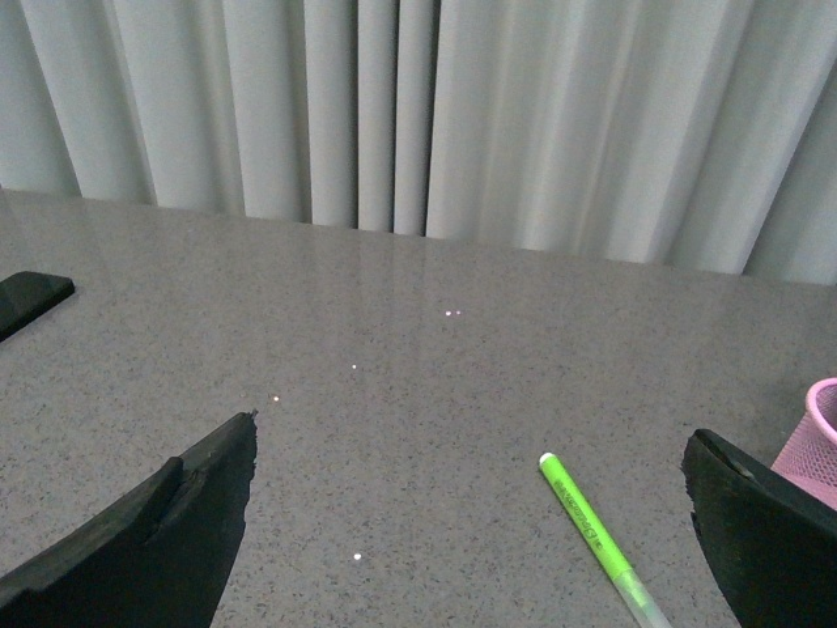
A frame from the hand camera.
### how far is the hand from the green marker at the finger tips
around 26.5 cm

